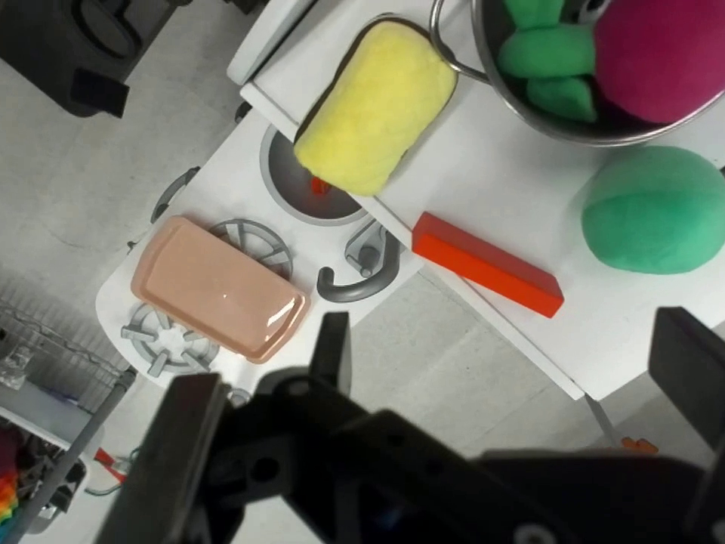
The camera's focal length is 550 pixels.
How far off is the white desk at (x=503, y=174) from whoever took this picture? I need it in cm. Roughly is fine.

Its depth is about 30 cm.

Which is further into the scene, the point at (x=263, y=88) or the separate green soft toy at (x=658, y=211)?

The farther one is the point at (x=263, y=88).

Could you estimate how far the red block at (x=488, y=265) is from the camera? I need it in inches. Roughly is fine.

Estimated at 12 in.

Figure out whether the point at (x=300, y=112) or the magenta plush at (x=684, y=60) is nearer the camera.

Looks like the magenta plush at (x=684, y=60).

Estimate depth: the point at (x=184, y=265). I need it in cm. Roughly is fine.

77 cm from the camera.

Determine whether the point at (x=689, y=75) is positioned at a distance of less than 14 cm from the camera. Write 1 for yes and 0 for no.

0

